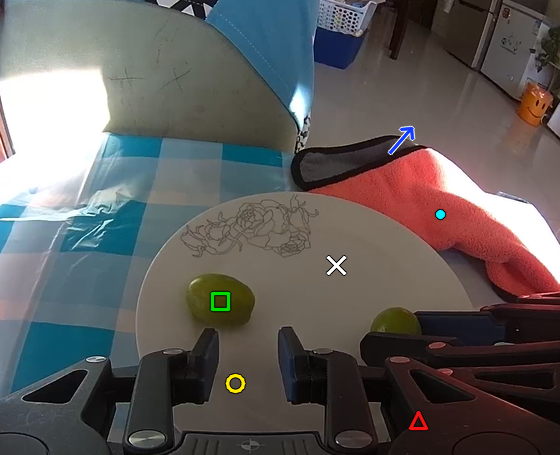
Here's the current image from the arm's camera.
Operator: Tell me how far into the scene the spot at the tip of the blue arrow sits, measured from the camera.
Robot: 128.2cm.
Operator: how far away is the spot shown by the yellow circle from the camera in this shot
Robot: 16.1cm.
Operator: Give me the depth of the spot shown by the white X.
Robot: 23.3cm.
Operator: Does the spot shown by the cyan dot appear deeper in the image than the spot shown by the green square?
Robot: Yep.
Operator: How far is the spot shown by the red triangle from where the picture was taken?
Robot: 6.1cm.
